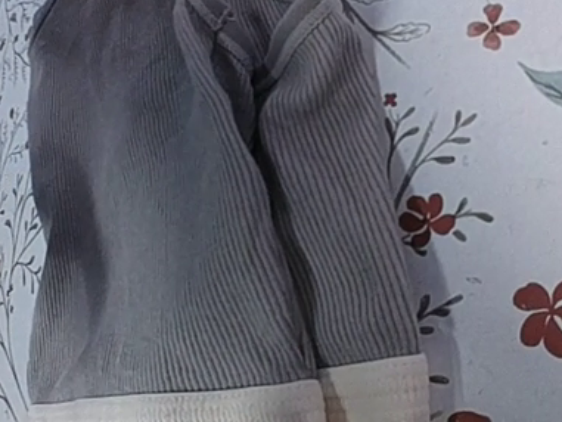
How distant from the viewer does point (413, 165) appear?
114 millimetres

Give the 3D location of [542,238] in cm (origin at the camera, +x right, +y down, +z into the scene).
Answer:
(5.3, 0.6, 9.3)

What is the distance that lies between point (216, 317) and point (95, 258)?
72mm

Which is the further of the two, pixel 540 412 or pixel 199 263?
pixel 199 263

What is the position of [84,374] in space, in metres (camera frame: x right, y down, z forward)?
(-0.064, 0.052, 0.149)

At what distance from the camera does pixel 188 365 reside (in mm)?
119

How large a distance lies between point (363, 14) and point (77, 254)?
12.9cm

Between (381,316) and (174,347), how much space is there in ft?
0.177

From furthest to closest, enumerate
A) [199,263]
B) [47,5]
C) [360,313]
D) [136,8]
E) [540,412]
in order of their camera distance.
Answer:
[47,5]
[136,8]
[199,263]
[360,313]
[540,412]

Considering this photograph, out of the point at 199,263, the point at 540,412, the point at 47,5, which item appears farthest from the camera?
the point at 47,5

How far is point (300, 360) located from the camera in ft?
0.355

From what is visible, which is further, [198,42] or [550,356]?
[198,42]

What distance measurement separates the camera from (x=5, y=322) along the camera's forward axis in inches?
9.24

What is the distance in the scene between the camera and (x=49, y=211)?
0.194 metres

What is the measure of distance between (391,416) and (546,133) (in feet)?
0.227

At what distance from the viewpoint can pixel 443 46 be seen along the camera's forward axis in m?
0.115

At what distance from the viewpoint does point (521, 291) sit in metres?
0.094

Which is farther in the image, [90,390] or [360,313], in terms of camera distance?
[90,390]

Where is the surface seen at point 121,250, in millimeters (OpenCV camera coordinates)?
(-51, 12, 157)

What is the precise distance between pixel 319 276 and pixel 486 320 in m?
0.039

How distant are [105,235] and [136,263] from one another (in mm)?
26

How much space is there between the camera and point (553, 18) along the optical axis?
9.8cm

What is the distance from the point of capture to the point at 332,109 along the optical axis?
0.404 ft
